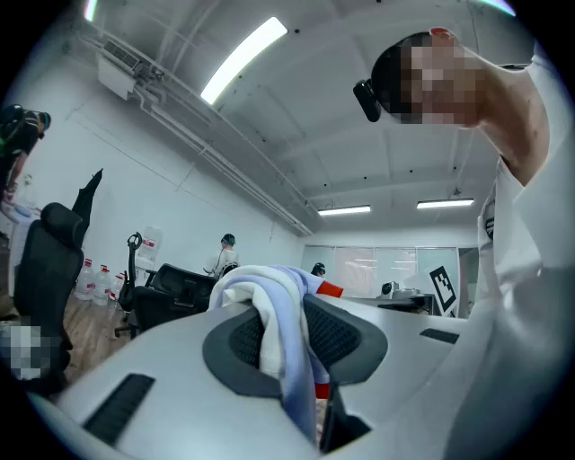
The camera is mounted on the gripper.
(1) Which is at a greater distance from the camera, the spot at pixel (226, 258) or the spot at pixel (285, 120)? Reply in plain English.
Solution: I think the spot at pixel (285, 120).
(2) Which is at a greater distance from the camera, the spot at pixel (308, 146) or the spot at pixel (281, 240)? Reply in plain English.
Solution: I think the spot at pixel (281, 240).
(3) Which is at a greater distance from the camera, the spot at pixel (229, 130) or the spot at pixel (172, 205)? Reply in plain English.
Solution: I think the spot at pixel (229, 130).
